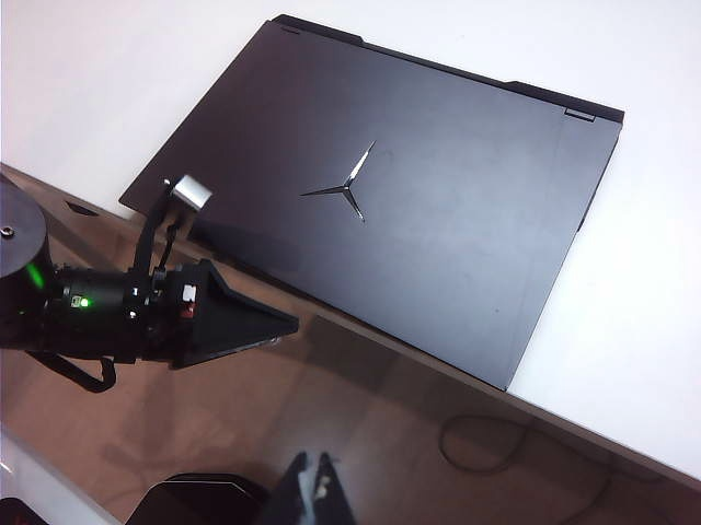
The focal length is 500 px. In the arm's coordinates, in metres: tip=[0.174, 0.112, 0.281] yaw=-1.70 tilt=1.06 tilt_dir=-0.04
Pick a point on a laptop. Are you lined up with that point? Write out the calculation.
Laptop: at (412, 191)
Where the gripper would land, going straight down: (406, 513)
Error right in the picture ≈ 0.014 m
Error up in the picture ≈ 0.236 m
Picture right, in the arm's axes = (cos(yaw), sin(yaw)) = (cos(-1.70), sin(-1.70)) = (-0.129, -0.992)
Picture up, in the arm's axes = (-sin(yaw), cos(yaw)) = (0.992, -0.129)
Move = error right × picture right + error up × picture up = 0.014 × (-0.129, -0.992) + 0.236 × (0.992, -0.129) = (0.232, -0.044) m
Goal = tip + move = (0.174, 0.112) + (0.232, -0.044) = (0.406, 0.068) m
Length of the move = √(0.232² + (-0.044)²) = 0.236 m
Lined up (within 0.02 m)? 0.236 ≥ 0.02, so no
